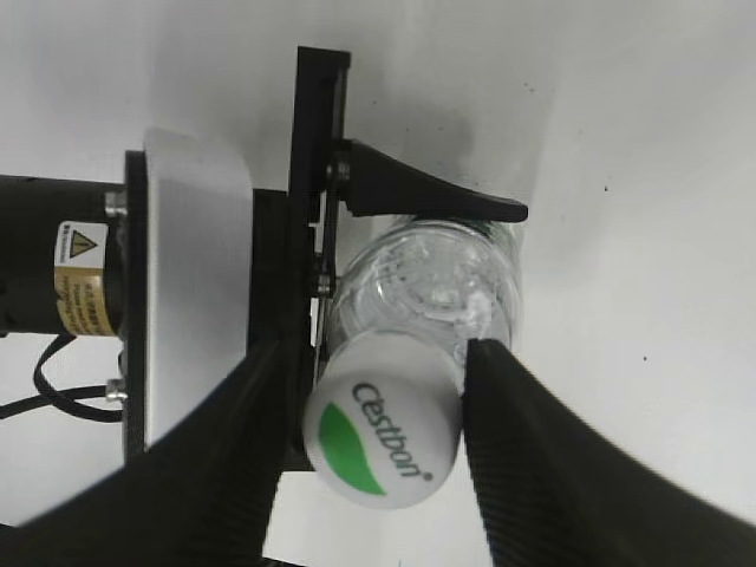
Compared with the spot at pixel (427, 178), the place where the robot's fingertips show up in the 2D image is lower.
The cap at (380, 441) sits 1.5 centimetres from the gripper's fingertips.
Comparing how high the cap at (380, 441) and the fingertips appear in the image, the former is lower.
